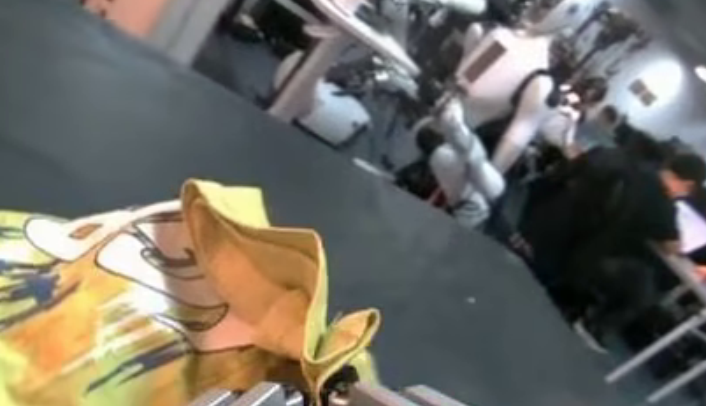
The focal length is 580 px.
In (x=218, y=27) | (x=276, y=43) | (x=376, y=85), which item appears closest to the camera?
(x=376, y=85)

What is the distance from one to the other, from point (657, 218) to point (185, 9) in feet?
8.792

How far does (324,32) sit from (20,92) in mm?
1133

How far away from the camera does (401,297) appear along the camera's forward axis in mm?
536

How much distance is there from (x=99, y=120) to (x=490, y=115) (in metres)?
1.837

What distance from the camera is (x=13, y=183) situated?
303 mm

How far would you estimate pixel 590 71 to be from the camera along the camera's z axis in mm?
2619

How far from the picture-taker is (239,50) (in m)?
3.361

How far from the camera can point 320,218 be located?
21.12 inches

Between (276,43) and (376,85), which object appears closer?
(376,85)

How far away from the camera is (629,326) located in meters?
3.466

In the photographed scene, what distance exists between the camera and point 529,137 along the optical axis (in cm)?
202.2

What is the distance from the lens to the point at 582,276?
3.264 meters

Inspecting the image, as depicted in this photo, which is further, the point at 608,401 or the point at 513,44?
the point at 513,44

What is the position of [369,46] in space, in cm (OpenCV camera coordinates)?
(3.6, -38.0, 144.8)

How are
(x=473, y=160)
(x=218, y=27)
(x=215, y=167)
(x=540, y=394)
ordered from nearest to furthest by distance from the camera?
(x=215, y=167), (x=540, y=394), (x=473, y=160), (x=218, y=27)

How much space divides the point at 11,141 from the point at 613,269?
3.285 m

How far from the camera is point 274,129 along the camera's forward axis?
612 millimetres

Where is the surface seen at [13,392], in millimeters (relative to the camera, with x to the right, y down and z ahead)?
(-130, 73, 204)

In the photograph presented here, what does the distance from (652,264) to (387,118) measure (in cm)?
199.8

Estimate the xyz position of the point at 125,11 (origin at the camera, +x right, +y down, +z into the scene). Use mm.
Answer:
(-517, -434, 1282)

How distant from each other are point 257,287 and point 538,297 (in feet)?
2.037

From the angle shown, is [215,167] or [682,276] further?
[682,276]
